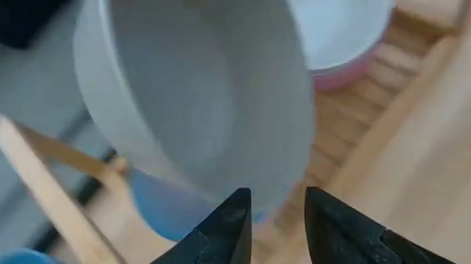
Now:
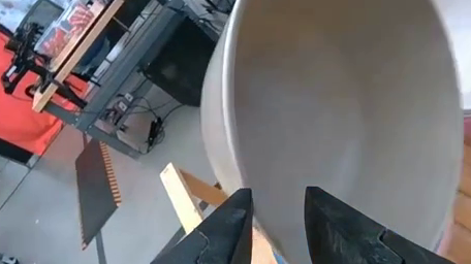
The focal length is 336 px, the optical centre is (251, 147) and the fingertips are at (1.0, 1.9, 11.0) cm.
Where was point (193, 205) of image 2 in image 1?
[41, 163]
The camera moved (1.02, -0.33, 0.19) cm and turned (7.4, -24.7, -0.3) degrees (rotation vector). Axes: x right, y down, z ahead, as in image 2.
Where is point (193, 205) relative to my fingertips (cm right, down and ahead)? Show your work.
In image 1: (41, 163)
Lens distortion: small, but the point shifts too little to triangulate reliably
Depth by eye: about 30.0 cm
Right of the camera = (x - centre x) * depth / focal length = (193 - 251) * 30.0 / 336 = -5.2 cm
Down from the camera = (y - centre y) * depth / focal length = (205 - 147) * 30.0 / 336 = 5.2 cm
Offset = (right, down, depth) - fingertips = (-5.2, 5.2, 30.0) - (1.0, 1.9, 11.0) = (-6.2, 3.3, 19.0) cm
Between the fingers? no
